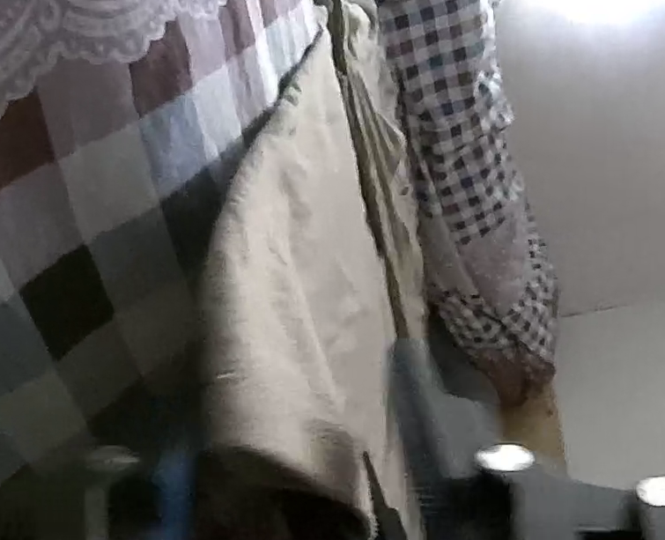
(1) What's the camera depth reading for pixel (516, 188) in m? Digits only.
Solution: 1.23
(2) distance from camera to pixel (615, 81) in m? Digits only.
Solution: 1.39
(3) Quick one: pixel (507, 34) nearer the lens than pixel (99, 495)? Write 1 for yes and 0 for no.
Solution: 0
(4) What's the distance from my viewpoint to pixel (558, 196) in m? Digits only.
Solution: 1.64
